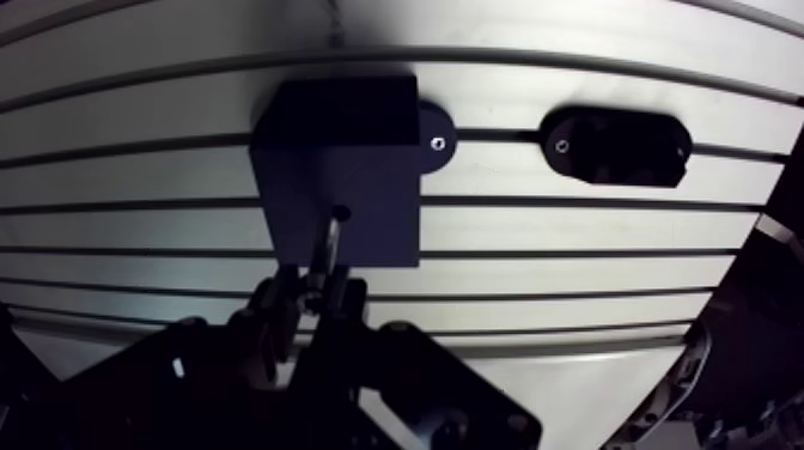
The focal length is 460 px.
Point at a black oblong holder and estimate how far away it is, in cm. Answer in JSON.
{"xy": [349, 139], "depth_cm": 19.3}
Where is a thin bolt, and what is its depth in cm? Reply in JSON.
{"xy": [437, 143], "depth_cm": 25.4}
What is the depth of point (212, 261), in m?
0.342
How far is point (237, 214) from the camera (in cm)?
30.7
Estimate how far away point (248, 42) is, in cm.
22.1
